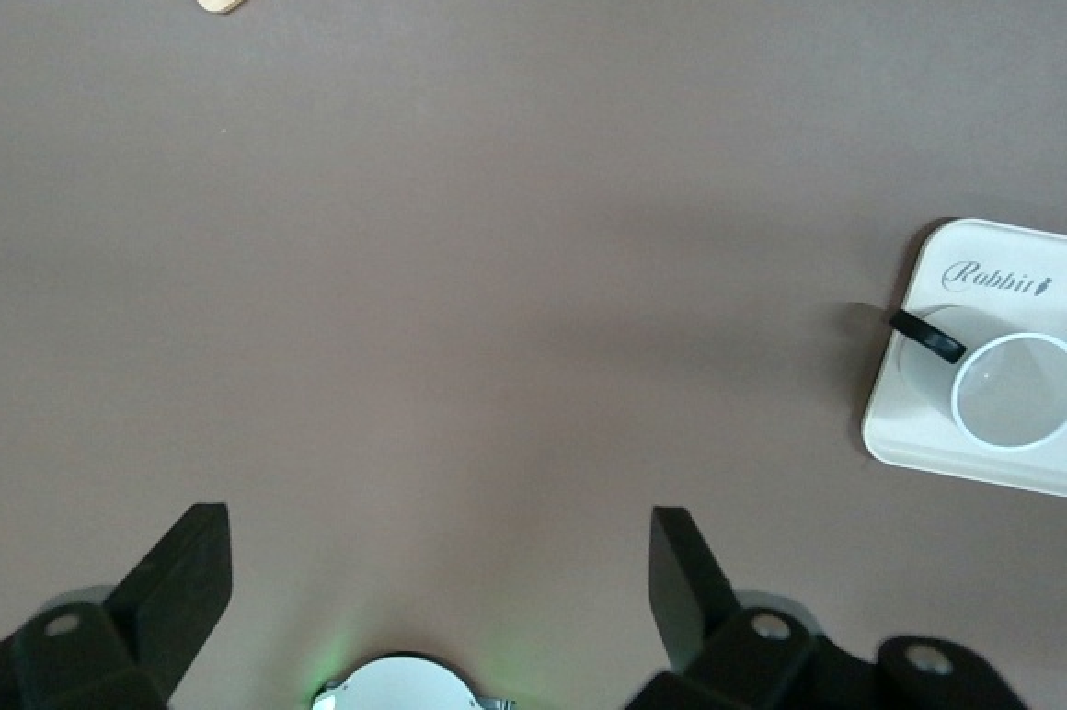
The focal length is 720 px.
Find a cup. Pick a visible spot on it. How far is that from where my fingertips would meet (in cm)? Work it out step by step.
Where the fingertips would meet: pixel (439, 546), depth ≈ 16.4 cm
Cup: pixel (990, 374), depth ≈ 59.7 cm
Forward = object depth − fingertip depth = 59.7 − 16.4 = 43.3 cm
Right of the fingertips ≈ 43.8 cm
Down from the fingertips ≈ 2.0 cm
Straight-line distance = √(forward² + right² + down²) = √(43.3² + 43.8² + 2.0²) = 61.6 cm
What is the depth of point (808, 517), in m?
0.642
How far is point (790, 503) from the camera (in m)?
0.639
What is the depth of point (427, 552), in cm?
66.6
